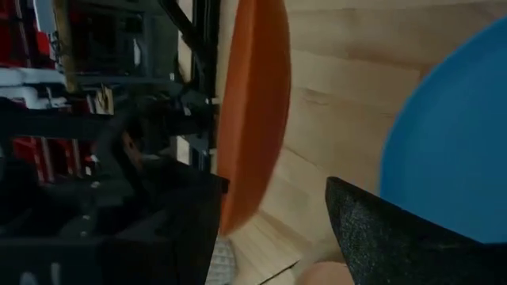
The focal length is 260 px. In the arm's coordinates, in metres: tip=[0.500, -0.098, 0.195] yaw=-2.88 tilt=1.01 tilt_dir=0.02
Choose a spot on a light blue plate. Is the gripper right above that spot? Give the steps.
Light blue plate: at (458, 115)
Going straight down, the gripper lands at: (394, 163)
Gap right in the image ≈ 0.024 m
Gap up in the image ≈ 0.030 m
Image right, in the arm's axes = (cos(yaw), sin(yaw)) = (cos(-2.88), sin(-2.88)) = (-0.966, -0.259)
Image up, in the arm's axes = (-sin(yaw), cos(yaw)) = (0.259, -0.966)
Move = gap right × image right + gap up × image up = 0.024 × (-0.966, -0.259) + 0.030 × (0.259, -0.966) = (-0.015, -0.035) m
Goal = tip + move = (0.500, -0.098) + (-0.015, -0.035) = (0.485, -0.133) m
Length of the move = √((-0.015)² + (-0.035)²) = 0.038 m
Lined up (within 0.02 m)? 0.038 ≥ 0.02, so no
